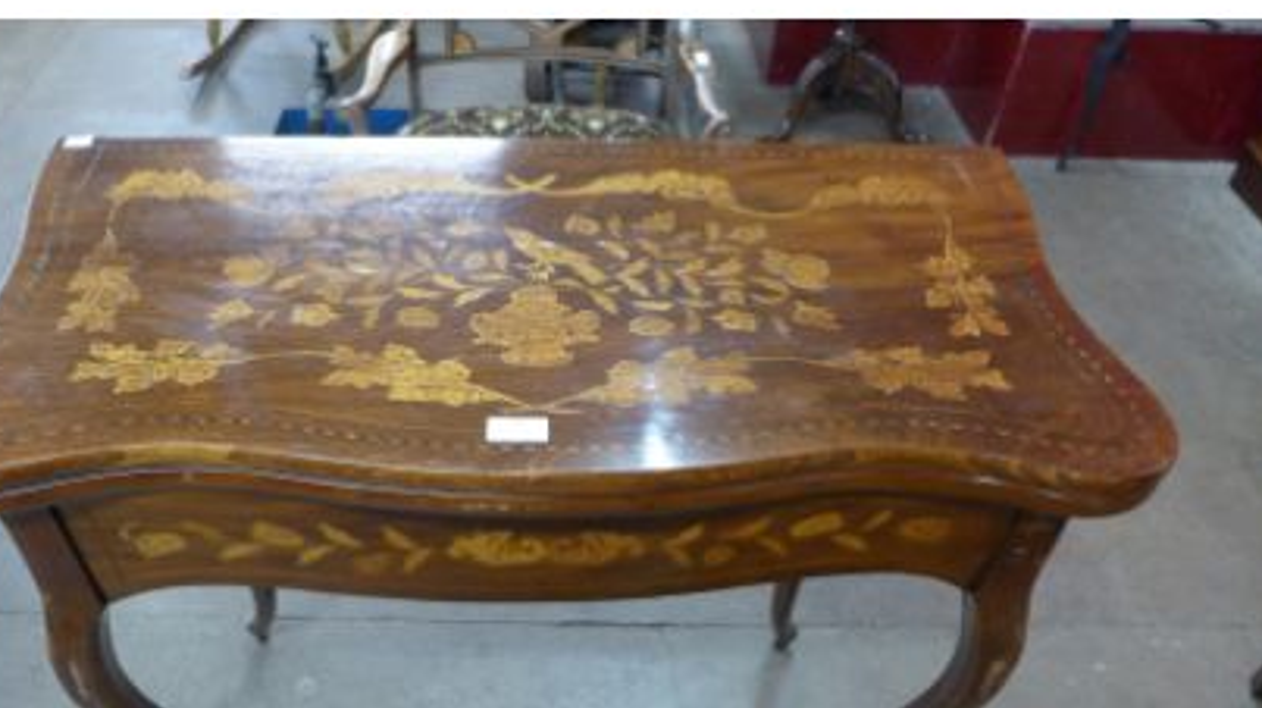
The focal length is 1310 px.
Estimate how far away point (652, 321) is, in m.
0.95
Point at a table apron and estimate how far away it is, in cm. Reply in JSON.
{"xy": [515, 546], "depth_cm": 88.5}
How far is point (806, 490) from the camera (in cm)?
84.6
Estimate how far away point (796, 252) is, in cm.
101.0
